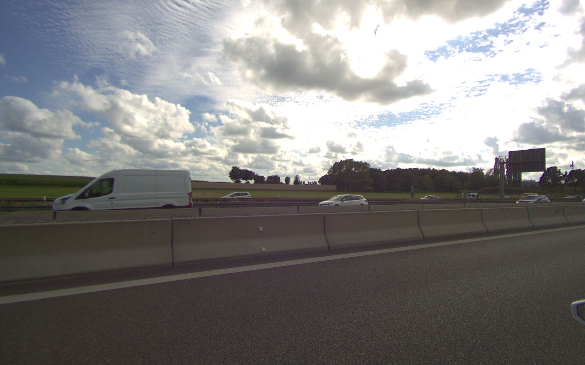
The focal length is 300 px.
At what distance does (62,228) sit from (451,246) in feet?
26.5

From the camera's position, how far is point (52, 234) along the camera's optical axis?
4711 millimetres

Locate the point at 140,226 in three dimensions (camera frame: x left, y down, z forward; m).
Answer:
(2.74, 0.71, 5.32)

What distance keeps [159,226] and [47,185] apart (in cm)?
8934

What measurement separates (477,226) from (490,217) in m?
1.17

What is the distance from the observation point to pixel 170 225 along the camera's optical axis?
5.60m

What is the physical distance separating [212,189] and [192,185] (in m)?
0.94

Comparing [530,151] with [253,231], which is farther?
[530,151]

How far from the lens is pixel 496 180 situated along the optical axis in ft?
164

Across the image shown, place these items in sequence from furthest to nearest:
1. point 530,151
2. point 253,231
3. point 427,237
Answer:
1. point 530,151
2. point 427,237
3. point 253,231

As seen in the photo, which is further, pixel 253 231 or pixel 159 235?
pixel 253 231

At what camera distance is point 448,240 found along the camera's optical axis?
8.41 metres

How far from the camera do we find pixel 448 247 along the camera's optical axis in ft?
24.4

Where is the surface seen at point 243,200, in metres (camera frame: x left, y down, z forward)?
(4.71, 1.37, 27.71)

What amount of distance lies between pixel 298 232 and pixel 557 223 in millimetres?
13088

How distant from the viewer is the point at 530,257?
6.57 m

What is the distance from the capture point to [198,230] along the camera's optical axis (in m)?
5.84

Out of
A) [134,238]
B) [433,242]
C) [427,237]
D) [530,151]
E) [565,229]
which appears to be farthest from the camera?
[530,151]

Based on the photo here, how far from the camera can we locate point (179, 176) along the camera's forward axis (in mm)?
13987

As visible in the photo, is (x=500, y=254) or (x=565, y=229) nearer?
(x=500, y=254)

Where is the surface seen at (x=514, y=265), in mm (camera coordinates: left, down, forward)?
(-4304, 1522, 5872)

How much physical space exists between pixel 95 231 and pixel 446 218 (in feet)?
31.6

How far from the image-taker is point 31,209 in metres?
7.21
